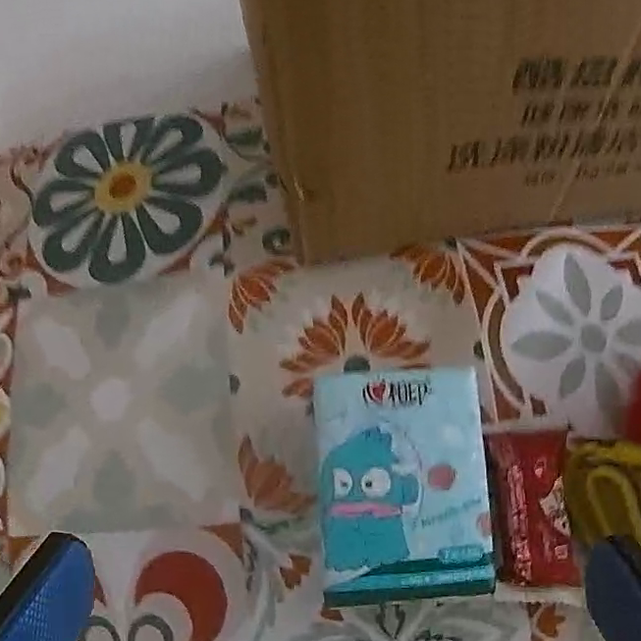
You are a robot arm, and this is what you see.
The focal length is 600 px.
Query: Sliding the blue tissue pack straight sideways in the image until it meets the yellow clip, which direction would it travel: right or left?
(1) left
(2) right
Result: (2)
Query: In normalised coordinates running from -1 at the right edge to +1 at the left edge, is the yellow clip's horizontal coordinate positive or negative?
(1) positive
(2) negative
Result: (2)
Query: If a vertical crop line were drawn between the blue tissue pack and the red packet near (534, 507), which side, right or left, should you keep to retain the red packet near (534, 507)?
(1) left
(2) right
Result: (2)
